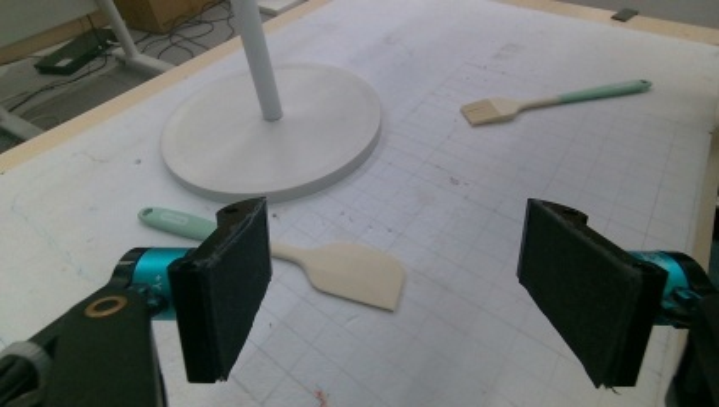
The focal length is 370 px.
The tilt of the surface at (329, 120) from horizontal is 0 deg.
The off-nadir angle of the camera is 42 deg.
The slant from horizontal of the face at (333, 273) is 1 deg.
